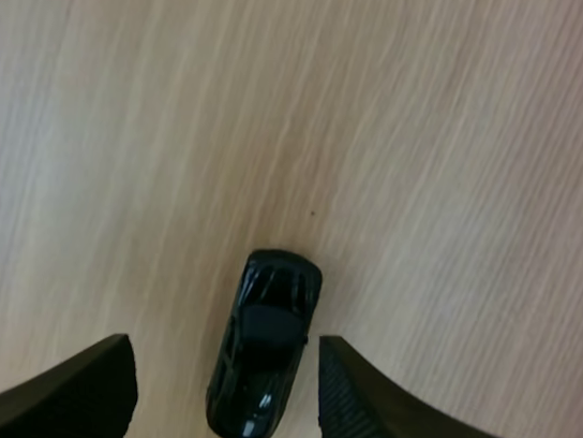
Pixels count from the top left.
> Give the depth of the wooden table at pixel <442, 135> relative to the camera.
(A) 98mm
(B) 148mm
B
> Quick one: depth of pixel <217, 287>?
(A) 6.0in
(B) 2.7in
A
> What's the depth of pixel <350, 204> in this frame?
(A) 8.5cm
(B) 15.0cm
B
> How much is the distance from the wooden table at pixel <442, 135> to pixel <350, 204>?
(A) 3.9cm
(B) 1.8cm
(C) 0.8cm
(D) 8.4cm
A
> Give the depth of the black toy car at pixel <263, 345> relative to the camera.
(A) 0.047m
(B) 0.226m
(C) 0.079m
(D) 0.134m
D
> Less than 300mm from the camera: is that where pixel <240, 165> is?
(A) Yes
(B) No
A
